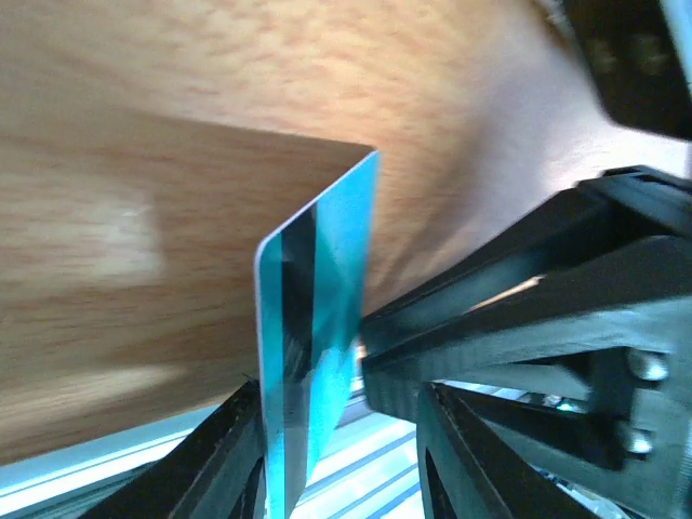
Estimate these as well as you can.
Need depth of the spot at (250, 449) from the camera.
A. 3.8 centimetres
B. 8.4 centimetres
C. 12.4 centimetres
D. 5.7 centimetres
B

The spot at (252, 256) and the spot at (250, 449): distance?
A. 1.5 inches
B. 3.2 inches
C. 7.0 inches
A

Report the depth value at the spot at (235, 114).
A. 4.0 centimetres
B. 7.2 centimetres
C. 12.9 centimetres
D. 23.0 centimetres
B

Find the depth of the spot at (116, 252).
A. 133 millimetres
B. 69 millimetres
B

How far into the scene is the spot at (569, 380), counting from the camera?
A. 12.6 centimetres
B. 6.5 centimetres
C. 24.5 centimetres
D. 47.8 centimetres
A

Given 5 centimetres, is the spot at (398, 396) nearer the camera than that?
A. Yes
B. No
B

